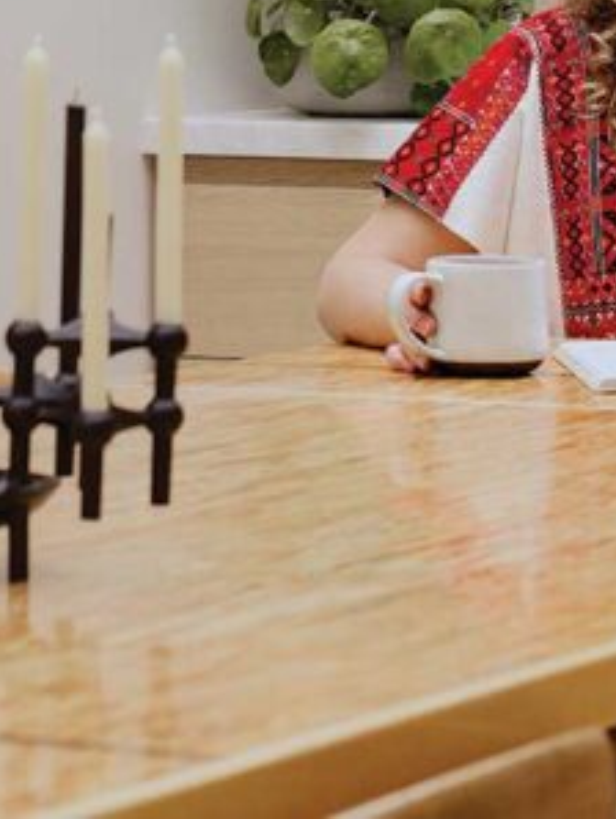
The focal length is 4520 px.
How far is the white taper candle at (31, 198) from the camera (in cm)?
273.1
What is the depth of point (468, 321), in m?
3.691
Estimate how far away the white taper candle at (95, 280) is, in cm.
272.9
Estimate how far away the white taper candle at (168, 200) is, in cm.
274.4
